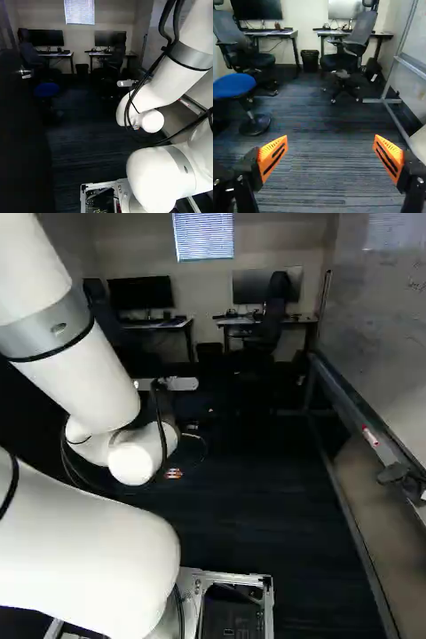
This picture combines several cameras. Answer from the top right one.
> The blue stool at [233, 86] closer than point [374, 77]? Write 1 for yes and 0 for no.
1
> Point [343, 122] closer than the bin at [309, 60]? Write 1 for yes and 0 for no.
1
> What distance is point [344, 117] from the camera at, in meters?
It's 1.443 m away.
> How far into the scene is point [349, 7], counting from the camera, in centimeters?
197.4 cm, roughly.
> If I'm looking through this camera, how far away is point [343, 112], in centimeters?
The depth is 151.6 cm.
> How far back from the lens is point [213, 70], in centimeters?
198.1 cm or so.
